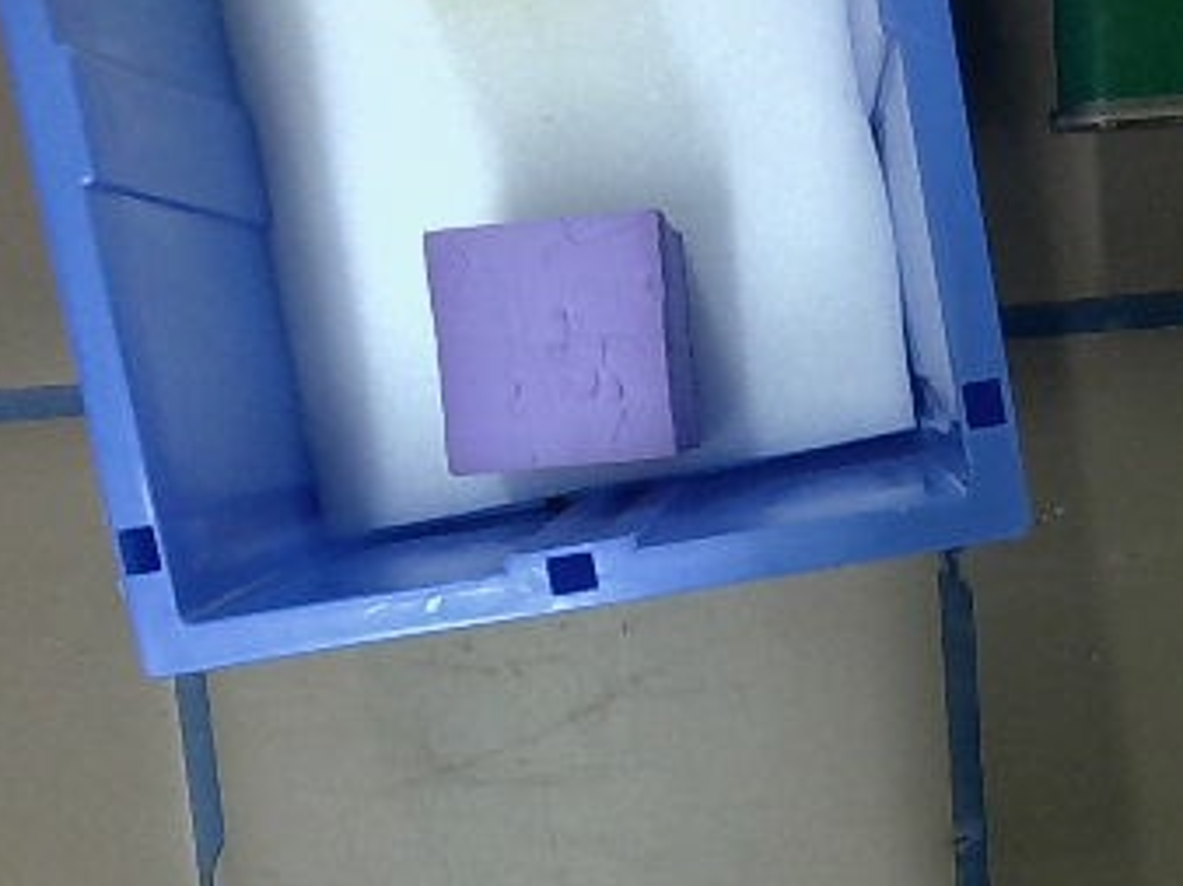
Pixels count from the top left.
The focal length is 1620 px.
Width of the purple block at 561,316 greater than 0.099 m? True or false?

false

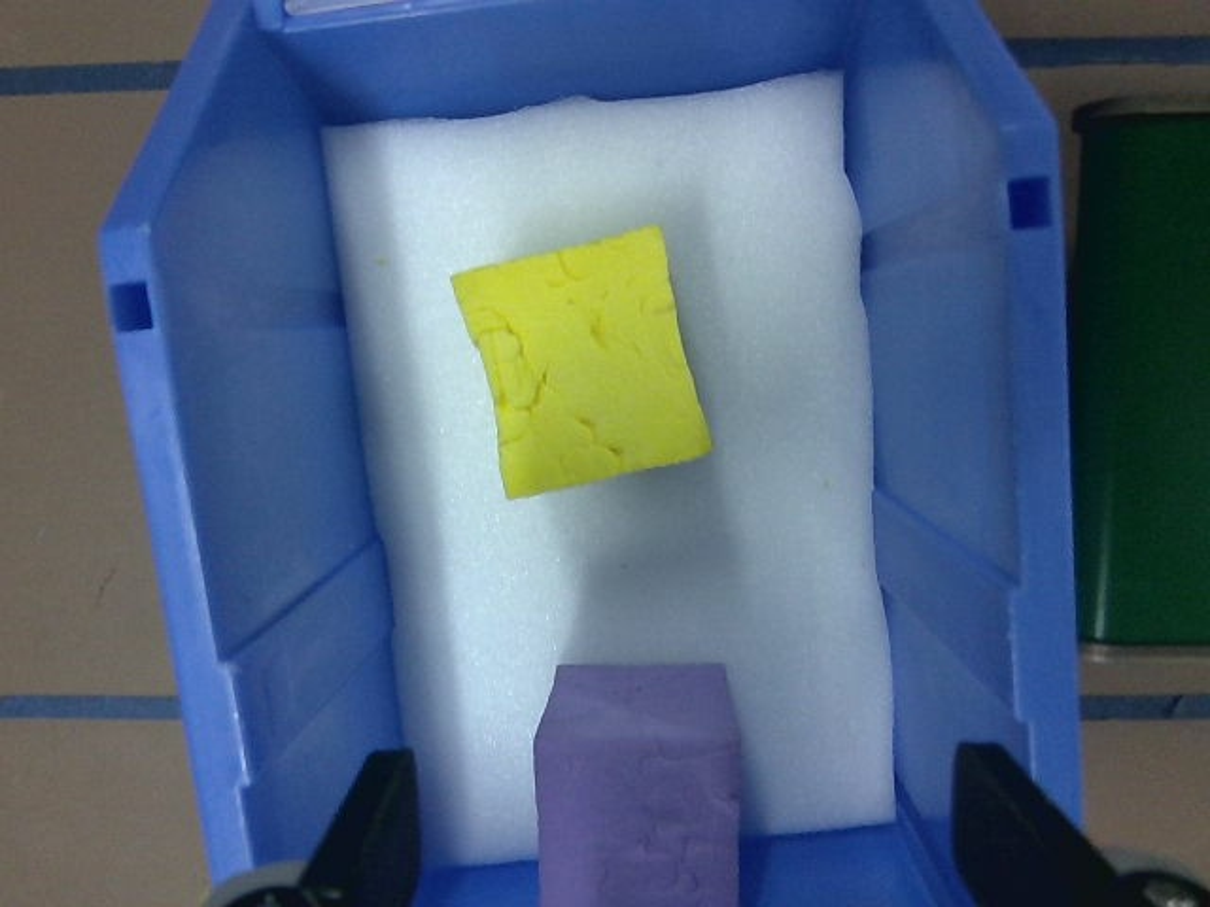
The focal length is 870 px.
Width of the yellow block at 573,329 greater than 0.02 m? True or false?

true

